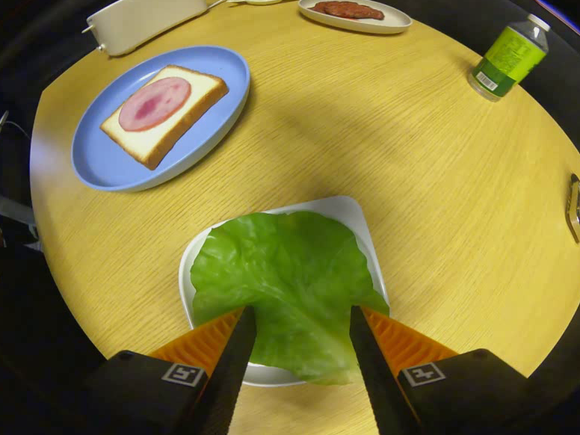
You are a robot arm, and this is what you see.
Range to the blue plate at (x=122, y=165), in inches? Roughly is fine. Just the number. 7
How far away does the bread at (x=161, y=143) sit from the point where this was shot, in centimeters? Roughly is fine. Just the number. 17
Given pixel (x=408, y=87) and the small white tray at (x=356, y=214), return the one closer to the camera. small white tray at (x=356, y=214)
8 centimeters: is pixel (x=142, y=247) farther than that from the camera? yes
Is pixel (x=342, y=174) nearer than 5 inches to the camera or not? no
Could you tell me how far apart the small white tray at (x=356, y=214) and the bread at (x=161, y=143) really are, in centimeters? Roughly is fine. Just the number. 17
